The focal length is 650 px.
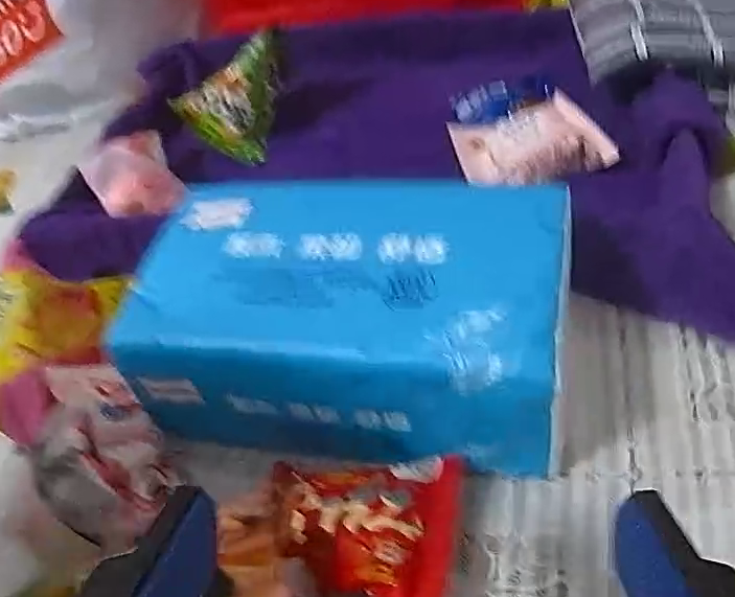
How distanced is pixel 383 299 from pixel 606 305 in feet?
0.350

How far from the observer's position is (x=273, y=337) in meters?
0.196

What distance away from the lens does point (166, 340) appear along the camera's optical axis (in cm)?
20.8

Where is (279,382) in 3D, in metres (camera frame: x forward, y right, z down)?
(0.201, -0.028, 0.026)

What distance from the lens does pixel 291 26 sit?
0.421 m

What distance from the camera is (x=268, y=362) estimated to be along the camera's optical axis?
0.196 m

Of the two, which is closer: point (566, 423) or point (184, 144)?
point (566, 423)

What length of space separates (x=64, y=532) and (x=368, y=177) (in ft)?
0.739

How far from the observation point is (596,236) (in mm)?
235

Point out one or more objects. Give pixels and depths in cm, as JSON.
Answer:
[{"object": "red snack packet", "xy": [371, 527], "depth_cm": 18.1}]

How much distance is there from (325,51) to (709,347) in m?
0.316

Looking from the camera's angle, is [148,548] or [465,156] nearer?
[148,548]

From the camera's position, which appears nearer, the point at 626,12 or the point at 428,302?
the point at 428,302

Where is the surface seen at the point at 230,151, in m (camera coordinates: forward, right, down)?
(0.363, -0.080, -0.086)

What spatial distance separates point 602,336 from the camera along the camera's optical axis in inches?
9.45

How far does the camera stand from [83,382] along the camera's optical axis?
0.766 feet

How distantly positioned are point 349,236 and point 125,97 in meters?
0.348

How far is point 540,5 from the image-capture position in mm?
390
